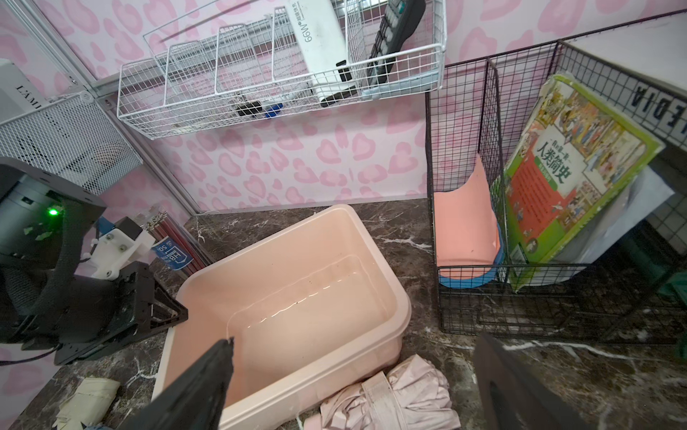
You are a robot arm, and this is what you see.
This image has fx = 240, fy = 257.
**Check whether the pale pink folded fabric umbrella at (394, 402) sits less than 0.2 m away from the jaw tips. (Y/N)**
N

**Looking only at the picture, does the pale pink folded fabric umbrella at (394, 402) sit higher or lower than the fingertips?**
lower

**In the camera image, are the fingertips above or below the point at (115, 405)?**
above

